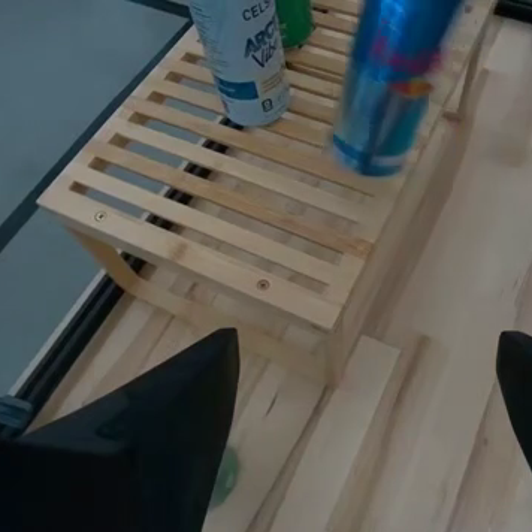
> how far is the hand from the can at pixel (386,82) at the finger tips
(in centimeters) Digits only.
18.5
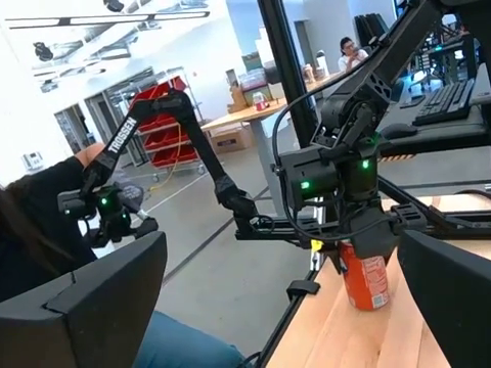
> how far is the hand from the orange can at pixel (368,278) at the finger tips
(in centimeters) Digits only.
44.6
